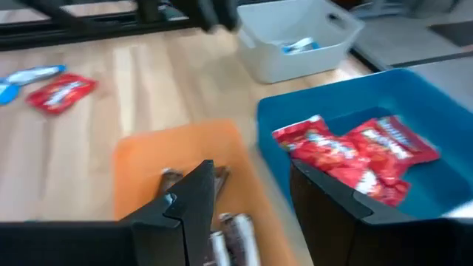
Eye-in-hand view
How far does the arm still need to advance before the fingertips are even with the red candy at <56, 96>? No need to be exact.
Estimated 256 millimeters.

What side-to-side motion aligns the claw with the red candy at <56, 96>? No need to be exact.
My estimate is 280 millimeters to the left.

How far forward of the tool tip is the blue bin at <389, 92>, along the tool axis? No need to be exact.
About 273 millimeters, forward only.

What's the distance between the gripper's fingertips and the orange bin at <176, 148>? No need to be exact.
It measures 184 millimeters.

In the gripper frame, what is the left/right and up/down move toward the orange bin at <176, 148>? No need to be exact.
Shift 79 millimeters to the left and 58 millimeters down.

